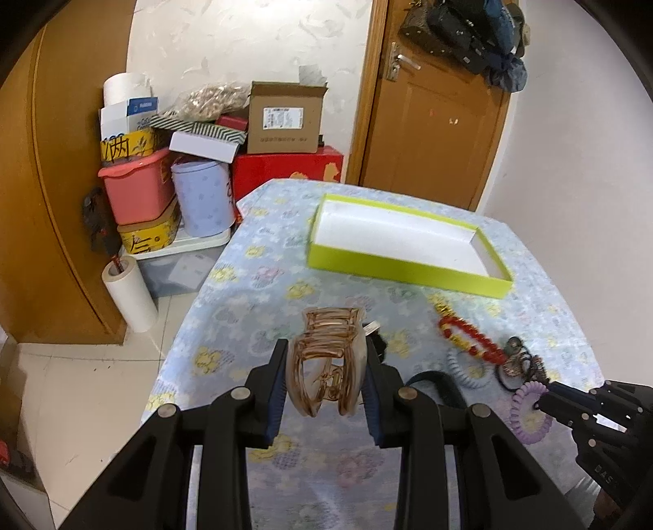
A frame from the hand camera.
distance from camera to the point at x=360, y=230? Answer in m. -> approx. 0.37 metres
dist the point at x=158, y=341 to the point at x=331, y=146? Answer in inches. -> approx. 39 inches
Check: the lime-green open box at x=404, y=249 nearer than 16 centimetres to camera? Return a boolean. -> false
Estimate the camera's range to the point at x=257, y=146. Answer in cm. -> approx. 73 centimetres
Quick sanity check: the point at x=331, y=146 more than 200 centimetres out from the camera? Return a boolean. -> false
